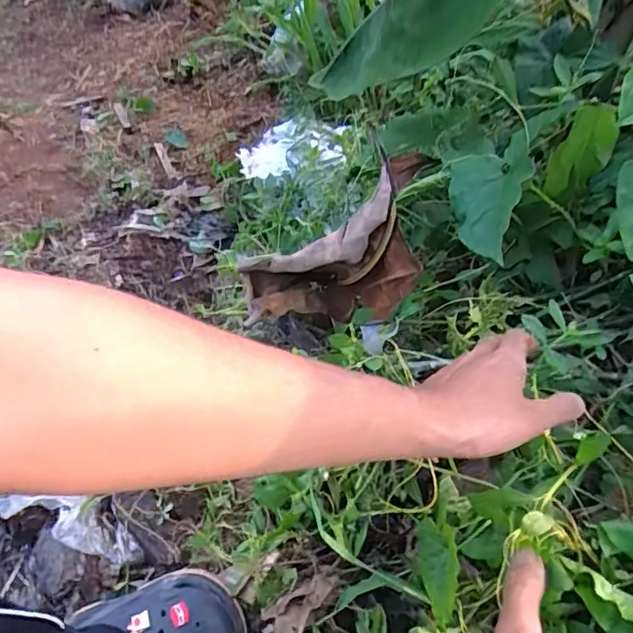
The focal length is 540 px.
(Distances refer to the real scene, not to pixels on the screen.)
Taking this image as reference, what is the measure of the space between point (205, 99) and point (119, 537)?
120.9 centimetres

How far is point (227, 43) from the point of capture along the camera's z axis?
5.085ft

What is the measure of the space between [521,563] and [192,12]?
2.004m

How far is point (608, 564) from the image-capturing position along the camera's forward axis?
42.1cm

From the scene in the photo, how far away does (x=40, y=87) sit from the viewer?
77.64 inches

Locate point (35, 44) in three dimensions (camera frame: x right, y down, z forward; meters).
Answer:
(-1.089, -1.055, 2.109)

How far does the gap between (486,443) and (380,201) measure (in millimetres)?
346

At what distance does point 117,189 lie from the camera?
4.699 ft

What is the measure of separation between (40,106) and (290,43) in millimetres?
1065

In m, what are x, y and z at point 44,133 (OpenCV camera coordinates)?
(-0.876, -0.589, 1.752)

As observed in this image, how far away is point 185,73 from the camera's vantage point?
1649 mm

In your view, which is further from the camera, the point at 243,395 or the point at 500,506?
the point at 500,506

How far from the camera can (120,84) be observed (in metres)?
1.770

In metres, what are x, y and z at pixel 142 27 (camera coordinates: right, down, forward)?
(-0.619, -1.029, 1.934)

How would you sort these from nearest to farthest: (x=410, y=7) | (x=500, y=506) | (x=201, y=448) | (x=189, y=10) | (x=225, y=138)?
(x=201, y=448), (x=500, y=506), (x=410, y=7), (x=225, y=138), (x=189, y=10)

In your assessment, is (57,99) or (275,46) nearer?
(275,46)

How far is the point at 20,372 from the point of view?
0.187 meters

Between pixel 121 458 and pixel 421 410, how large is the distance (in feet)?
0.564

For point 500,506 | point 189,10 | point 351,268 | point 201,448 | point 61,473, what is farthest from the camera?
point 189,10

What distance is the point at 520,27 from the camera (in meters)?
0.730

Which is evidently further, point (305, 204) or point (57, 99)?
point (57, 99)

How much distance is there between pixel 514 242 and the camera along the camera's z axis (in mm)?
655

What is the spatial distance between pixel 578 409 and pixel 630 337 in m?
0.229
